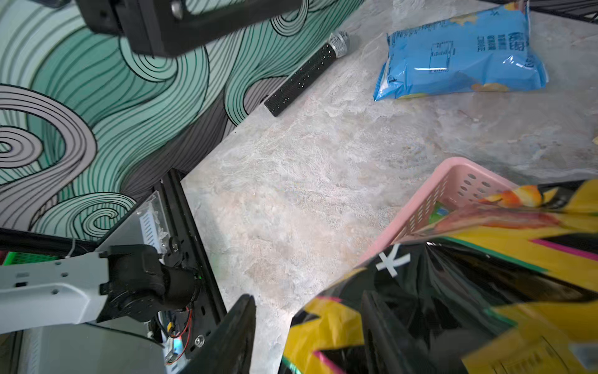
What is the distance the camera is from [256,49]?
50.7 cm

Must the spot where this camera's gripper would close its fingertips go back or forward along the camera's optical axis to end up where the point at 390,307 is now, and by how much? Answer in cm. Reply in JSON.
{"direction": "forward", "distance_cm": 2.2}

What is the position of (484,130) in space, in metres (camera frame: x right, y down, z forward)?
(0.259, -0.073, 0.303)

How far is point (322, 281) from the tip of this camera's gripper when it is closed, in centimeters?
23.7

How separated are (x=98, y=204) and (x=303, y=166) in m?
0.52

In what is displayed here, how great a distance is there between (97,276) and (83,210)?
1.206 ft

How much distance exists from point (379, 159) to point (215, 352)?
0.33m

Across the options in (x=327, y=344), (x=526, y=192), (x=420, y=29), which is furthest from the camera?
(x=420, y=29)

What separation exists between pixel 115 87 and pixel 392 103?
0.53 meters

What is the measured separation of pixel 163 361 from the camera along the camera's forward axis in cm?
36.2

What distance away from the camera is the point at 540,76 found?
0.26 metres

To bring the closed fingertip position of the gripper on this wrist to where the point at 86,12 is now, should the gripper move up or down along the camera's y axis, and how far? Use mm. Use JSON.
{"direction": "up", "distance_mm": 124}

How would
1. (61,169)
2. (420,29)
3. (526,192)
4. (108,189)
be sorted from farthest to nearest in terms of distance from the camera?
(108,189) > (61,169) > (420,29) > (526,192)

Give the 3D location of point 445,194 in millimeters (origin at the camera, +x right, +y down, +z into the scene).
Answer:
(188, 12, 280)

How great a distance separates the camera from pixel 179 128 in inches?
20.27

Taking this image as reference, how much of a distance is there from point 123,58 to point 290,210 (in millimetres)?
408

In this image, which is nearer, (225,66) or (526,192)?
(526,192)

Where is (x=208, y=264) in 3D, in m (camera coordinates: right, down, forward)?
(-0.187, 0.146, 0.409)

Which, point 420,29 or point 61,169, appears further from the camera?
point 61,169

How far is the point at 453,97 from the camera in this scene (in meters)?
0.34

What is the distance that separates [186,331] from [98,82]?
1.472 ft

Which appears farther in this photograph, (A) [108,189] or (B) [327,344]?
(A) [108,189]

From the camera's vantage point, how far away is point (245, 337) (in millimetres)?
81

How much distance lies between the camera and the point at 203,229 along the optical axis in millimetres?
447

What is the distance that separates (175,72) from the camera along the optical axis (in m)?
0.45

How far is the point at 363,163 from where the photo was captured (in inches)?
14.01

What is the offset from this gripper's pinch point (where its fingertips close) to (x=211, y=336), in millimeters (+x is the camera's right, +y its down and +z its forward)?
(-32, -4, -26)
